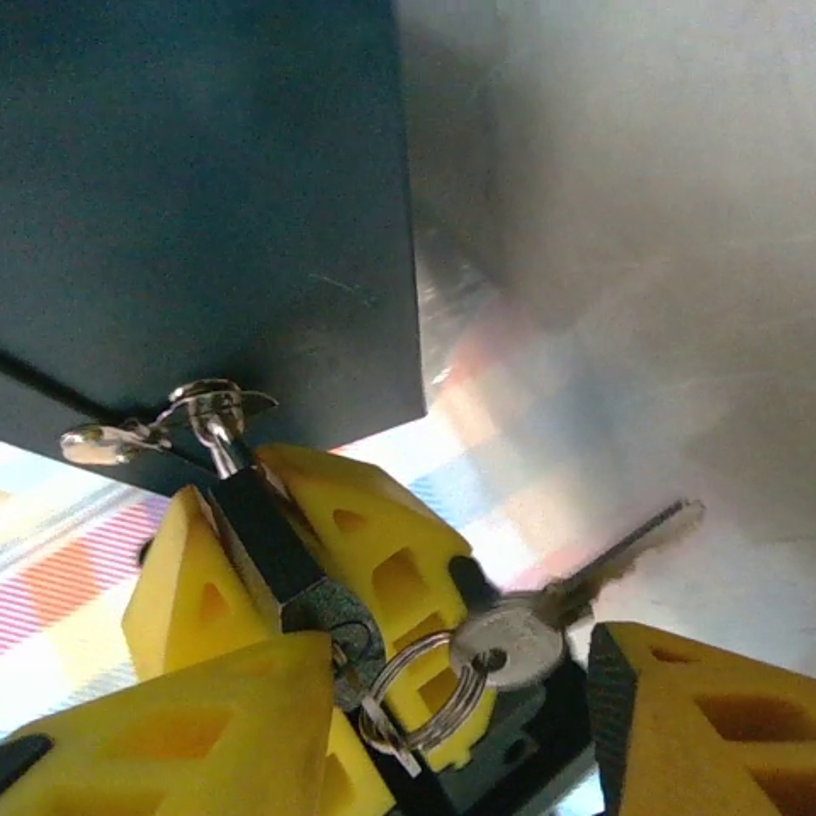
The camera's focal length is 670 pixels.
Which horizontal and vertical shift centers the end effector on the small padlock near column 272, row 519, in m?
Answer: 0.03 metres to the left and 0.01 metres up to line up with the small padlock near column 272, row 519.
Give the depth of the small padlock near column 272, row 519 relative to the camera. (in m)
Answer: 0.10 metres, roughly.
